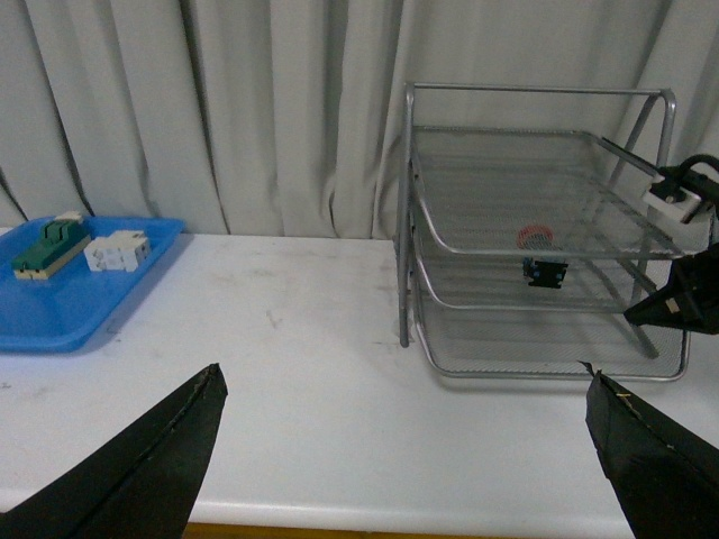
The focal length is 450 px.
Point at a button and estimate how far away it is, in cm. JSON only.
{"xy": [544, 270], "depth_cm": 50.2}
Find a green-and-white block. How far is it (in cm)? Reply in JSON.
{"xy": [47, 245], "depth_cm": 66.0}
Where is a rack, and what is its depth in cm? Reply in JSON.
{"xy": [449, 168], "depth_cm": 66.4}
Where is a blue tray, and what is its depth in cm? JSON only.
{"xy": [67, 303], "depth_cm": 58.3}
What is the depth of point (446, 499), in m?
0.351
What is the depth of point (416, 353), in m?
0.503
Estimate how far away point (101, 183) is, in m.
0.704
